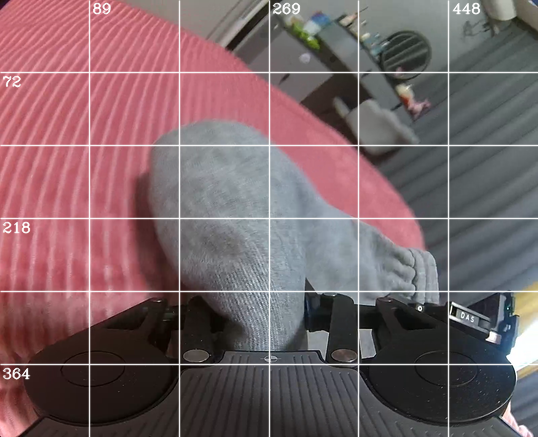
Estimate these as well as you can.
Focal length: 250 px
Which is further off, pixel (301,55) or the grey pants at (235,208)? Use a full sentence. Measured from the camera, the farther of pixel (301,55) and the grey pants at (235,208) is pixel (301,55).
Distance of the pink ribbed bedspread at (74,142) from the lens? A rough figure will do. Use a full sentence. In this image, the depth of the pink ribbed bedspread at (74,142) is roughly 0.13m.
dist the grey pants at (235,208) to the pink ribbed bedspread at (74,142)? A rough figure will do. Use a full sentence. The Euclidean distance from the grey pants at (235,208) to the pink ribbed bedspread at (74,142) measures 0.13m.
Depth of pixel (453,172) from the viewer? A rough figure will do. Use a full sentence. The camera is separated from pixel (453,172) by 1.26m.
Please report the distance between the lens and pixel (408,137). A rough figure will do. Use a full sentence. Seen from the camera, pixel (408,137) lies at a depth of 1.31m.
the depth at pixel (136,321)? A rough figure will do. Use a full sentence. Seen from the camera, pixel (136,321) lies at a depth of 0.08m.
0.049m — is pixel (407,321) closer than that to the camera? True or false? false
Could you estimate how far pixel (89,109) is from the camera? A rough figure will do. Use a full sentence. The picture puts pixel (89,109) at a depth of 0.15m.
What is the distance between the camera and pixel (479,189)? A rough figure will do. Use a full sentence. Relative to the camera, pixel (479,189) sits at a depth of 1.10m.
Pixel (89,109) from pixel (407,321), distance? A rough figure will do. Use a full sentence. As the crow flies, pixel (89,109) to pixel (407,321) is 0.24m.
